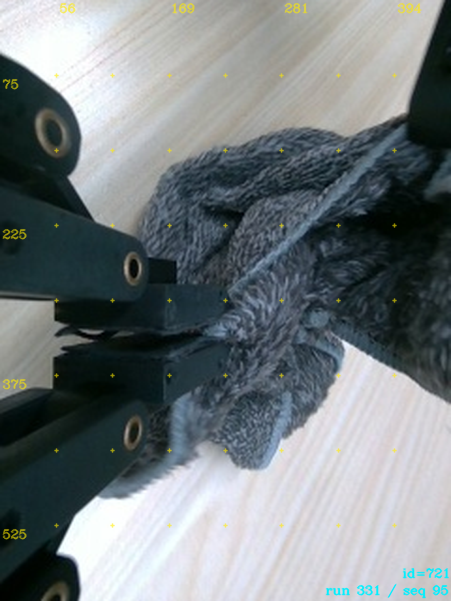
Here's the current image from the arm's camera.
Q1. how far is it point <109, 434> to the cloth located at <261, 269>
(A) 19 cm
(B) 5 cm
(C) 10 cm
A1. B

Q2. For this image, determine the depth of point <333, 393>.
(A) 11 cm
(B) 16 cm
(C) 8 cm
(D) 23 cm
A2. D

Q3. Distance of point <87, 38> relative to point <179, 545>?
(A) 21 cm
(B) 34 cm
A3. A

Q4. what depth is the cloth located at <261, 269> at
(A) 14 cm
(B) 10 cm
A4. B

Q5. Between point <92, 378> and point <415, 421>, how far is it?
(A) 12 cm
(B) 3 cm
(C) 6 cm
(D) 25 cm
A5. D

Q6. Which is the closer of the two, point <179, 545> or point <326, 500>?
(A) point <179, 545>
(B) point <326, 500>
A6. A

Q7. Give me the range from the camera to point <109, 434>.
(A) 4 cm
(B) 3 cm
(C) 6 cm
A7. C

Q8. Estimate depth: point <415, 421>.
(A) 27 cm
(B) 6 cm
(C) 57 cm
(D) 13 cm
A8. A

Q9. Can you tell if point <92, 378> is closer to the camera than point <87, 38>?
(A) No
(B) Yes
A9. B

